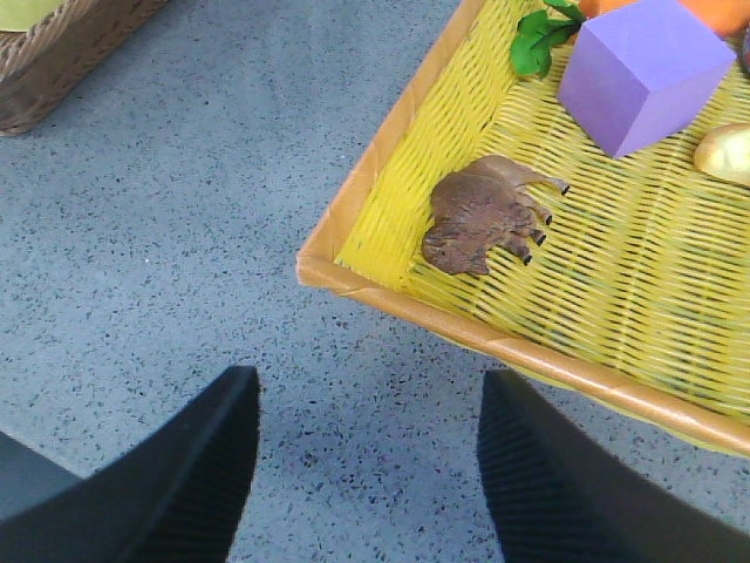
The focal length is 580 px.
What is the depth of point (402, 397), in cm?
27.6
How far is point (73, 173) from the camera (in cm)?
35.2
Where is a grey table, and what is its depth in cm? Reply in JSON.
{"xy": [189, 235], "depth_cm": 32.9}
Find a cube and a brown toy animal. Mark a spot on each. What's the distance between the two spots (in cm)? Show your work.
Cube: at (645, 70), depth ≈ 30.5 cm
Brown toy animal: at (481, 216), depth ≈ 28.9 cm
Gap across the image ≈ 11.7 cm
Depth gap = 30.5 − 28.9 = 1.6 cm
Distance = √(gap across the image² + depth gap²) = √(11.7² + 1.6²) = 11.8 cm
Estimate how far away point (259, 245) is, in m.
0.33
